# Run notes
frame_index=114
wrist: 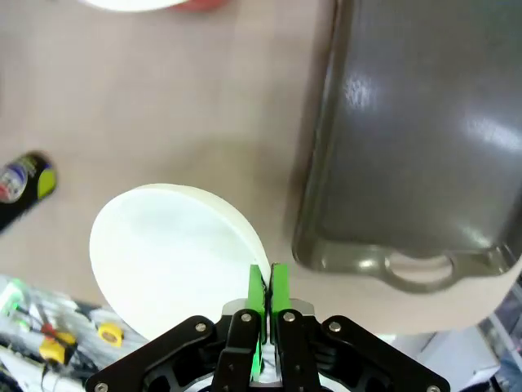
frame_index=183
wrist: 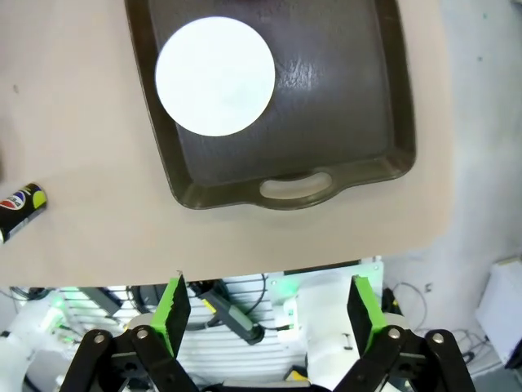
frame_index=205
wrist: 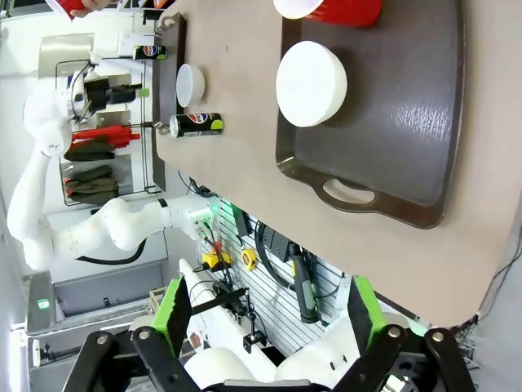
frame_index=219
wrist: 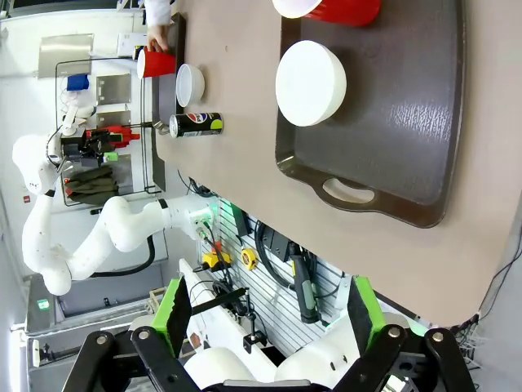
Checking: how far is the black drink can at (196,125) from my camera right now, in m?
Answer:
Around 0.622 m
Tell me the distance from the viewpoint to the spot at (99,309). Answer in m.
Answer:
Around 4.596 m
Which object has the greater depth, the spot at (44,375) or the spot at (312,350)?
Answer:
The spot at (44,375)
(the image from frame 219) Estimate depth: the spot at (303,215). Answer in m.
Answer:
Around 0.490 m
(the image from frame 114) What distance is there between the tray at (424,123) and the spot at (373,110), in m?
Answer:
Around 0.048 m
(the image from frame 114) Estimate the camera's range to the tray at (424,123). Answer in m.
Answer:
Around 0.214 m
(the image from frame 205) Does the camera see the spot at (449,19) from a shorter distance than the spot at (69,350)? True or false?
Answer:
True
